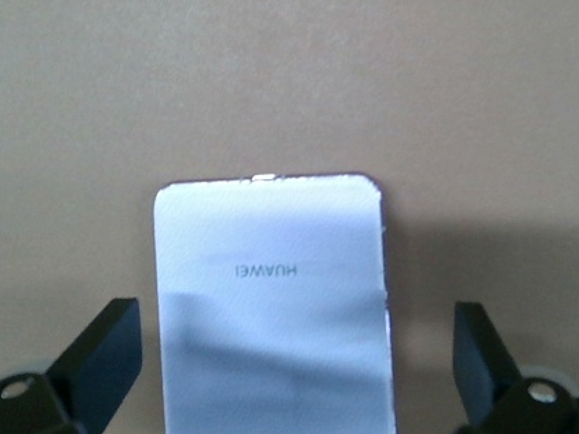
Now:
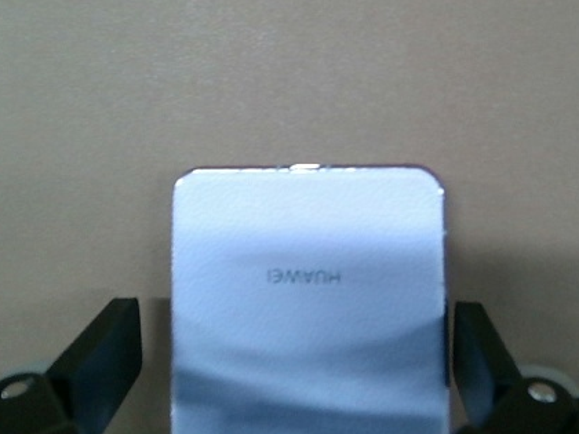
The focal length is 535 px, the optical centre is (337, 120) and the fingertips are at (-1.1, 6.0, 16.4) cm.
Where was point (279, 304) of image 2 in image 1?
[246, 295]
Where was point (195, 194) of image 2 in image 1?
[171, 206]
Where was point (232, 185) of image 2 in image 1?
[202, 196]
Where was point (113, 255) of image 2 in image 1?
[108, 256]
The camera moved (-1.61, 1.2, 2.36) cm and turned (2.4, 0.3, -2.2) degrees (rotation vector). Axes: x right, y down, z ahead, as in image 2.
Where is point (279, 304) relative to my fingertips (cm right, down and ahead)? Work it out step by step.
Match in image 1: (246, 295)
Lens distortion: small
Without the rotation = (246, 295) rotated by (-2.4, -0.3, 2.2) degrees = (235, 317)
Disparity in x = 235 − 279 = -44 px
Pixels from centre = 235 − 337 = -102 px
Depth = (focal length × move right − pixels from centre × move ahead) ÷ disparity = (535 × (-1.61) − (-102) × 2.36) ÷ (-44) = (-861.35 − (-240.72)) ÷ (-44) = -620.63 ÷ (-44) = 14.1 cm
Right of the camera = (x − centre x) × depth ÷ focal length = (279 − 337) × 14.1 ÷ 535 = -1.5 cm
Down from the camera = (y − centre y) × depth ÷ focal length = (304 − 120) × 14.1 ÷ 535 = 4.8 cm
Offset = (right, down, depth) − fingertips = (-1.5, 4.8, 14.1) − (-1.1, 6.0, 16.4) = (-0.4, -1.2, -2.3) cm
Between the fingers? maybe
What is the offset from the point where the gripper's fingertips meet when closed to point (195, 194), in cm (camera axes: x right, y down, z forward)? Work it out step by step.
Match in image 1: (171, 206)
Lens distortion: small
Without the rotation = (171, 206) rotated by (-2.4, -0.3, 2.2) degrees = (163, 223)
Disparity in x = 163 − 195 = -32 px
Pixels from centre = 163 − 337 = -174 px
Depth = (focal length × move right − pixels from centre × move ahead) ÷ disparity = (535 × (-1.61) − (-174) × 2.36) ÷ (-32) = (-861.35 − (-410.64)) ÷ (-32) = -450.71 ÷ (-32) = 14.1 cm
Right of the camera = (x − centre x) × depth ÷ focal length = (195 − 337) × 14.1 ÷ 535 = -3.7 cm
Down from the camera = (y − centre y) × depth ÷ focal length = (194 − 120) × 14.1 ÷ 535 = 2.0 cm
Offset = (right, down, depth) − fingertips = (-3.7, 2.0, 14.1) − (-1.1, 6.0, 16.4) = (-2.6, -4.0, -2.3) cm
Between the fingers? no
